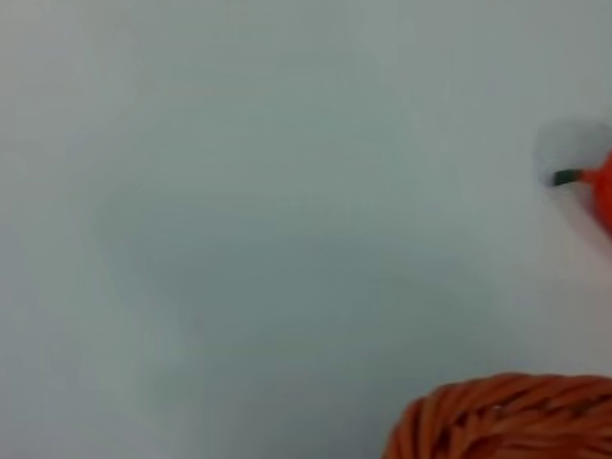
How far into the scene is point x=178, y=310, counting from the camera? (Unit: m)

About 0.318 m.

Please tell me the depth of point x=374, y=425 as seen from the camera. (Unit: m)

About 0.317 m.

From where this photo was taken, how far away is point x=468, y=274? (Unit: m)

About 0.374 m.

